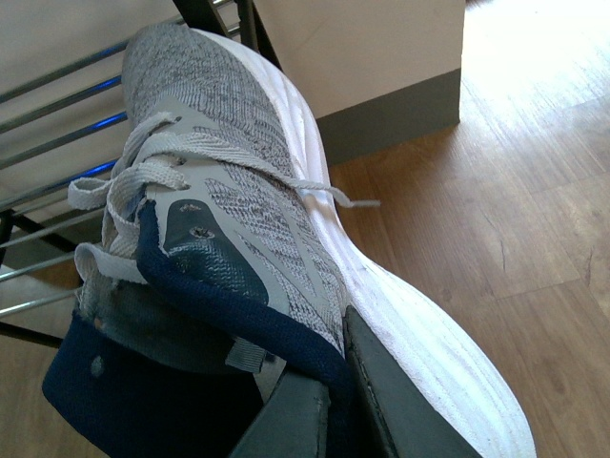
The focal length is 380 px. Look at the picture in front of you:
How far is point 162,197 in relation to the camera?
0.101m

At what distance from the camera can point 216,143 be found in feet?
0.400

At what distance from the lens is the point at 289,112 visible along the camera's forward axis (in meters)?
0.180

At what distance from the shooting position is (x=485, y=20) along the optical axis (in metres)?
0.790

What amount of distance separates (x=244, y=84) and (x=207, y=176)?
72 mm

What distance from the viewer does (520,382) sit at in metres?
0.492

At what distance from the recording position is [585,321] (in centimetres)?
50.1

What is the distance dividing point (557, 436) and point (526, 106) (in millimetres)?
517

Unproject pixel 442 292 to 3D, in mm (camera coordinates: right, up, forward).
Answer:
(203, -87, 560)

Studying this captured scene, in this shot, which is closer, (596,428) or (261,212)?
(261,212)

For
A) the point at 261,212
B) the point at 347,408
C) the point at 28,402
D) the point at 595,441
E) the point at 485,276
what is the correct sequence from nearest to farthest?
the point at 347,408, the point at 261,212, the point at 595,441, the point at 485,276, the point at 28,402

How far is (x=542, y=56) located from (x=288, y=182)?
788 mm

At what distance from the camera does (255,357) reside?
0.299 feet

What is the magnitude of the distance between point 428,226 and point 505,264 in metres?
0.125

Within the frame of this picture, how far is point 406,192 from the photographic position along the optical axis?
646mm

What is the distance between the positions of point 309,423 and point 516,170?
0.661 meters

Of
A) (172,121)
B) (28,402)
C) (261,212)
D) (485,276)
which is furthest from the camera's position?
(28,402)

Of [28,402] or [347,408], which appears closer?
[347,408]

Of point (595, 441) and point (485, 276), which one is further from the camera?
point (485, 276)

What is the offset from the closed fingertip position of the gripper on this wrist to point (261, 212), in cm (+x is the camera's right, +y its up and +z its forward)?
(-2.0, 2.8, 0.6)

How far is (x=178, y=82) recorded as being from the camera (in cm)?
16.4

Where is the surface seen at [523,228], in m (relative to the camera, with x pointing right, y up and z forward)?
(0.330, 0.008, 0.570)

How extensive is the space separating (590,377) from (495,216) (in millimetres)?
246

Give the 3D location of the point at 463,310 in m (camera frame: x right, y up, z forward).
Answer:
(0.227, -0.111, 0.542)

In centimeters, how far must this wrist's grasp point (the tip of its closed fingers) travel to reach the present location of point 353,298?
2.6

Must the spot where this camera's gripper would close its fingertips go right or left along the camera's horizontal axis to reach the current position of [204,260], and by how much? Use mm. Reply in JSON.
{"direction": "left", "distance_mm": 29}

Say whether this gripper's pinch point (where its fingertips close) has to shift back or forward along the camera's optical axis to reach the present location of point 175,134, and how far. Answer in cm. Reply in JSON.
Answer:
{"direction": "forward", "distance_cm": 2.7}
